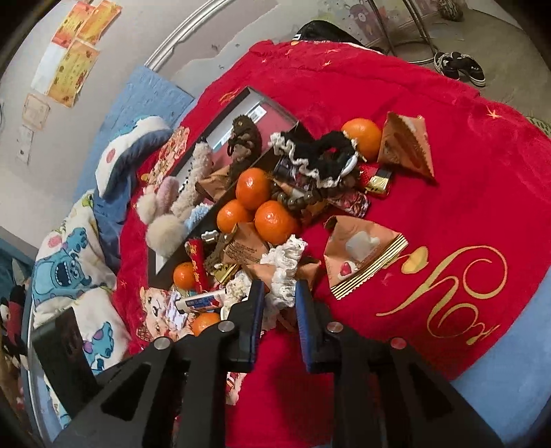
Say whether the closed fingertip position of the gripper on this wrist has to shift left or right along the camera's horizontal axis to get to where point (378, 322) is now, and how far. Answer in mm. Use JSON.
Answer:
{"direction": "right", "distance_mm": 60}

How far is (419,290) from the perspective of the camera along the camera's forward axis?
9.9 centimetres

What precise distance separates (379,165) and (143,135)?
82.3cm

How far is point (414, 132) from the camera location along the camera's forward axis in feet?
0.352

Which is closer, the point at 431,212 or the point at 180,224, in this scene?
the point at 431,212

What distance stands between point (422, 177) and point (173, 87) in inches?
46.66

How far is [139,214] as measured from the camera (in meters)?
0.335

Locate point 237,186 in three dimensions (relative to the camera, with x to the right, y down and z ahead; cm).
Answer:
(-3.8, -4.2, 19.6)

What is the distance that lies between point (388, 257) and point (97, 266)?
2.650 feet

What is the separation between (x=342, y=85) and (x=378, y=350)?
0.930ft

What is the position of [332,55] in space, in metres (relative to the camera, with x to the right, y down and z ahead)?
(0.098, -0.309, 0.268)

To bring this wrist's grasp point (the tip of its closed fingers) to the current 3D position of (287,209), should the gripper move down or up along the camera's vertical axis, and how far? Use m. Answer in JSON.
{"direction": "up", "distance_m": 0.054}

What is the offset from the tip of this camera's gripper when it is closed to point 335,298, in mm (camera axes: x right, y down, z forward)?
(39, 10, 7)

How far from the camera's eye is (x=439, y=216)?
10.7 centimetres

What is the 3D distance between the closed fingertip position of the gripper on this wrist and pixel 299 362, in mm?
58

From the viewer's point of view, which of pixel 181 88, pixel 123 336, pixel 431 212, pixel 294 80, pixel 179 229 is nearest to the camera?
pixel 431 212

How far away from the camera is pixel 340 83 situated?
0.725ft

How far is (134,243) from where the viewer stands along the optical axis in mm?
499

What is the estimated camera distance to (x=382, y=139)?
0.446ft

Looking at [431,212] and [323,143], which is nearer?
[431,212]

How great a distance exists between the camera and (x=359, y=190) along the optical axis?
16.0 centimetres

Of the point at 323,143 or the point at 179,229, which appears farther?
the point at 179,229

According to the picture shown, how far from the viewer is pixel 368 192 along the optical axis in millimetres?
156

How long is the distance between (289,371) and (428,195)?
0.161m

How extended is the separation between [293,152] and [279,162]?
0.097 feet

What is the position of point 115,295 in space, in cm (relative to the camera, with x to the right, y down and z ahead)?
(-43.5, 17.3, 43.0)

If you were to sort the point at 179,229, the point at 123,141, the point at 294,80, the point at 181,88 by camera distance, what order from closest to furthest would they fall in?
the point at 179,229 < the point at 294,80 < the point at 123,141 < the point at 181,88
